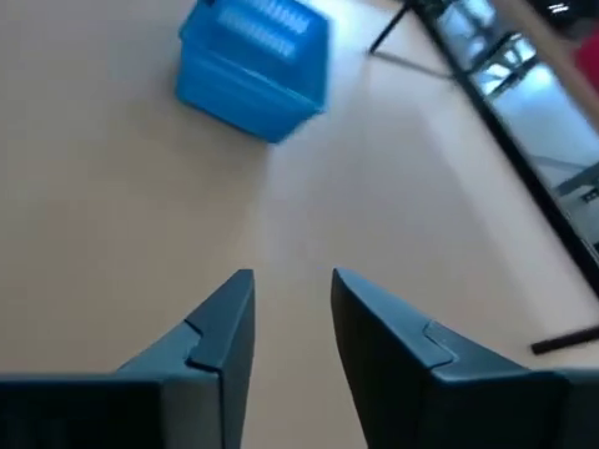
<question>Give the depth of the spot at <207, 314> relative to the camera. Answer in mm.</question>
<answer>about 76 millimetres</answer>
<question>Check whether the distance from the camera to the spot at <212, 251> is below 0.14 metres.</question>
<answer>no</answer>
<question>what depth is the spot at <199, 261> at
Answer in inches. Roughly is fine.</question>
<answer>about 10 inches</answer>
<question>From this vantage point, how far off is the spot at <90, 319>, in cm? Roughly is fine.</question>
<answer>about 19 centimetres</answer>
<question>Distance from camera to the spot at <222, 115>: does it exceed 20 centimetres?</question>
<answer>yes</answer>
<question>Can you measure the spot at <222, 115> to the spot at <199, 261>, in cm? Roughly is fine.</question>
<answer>about 13 centimetres</answer>
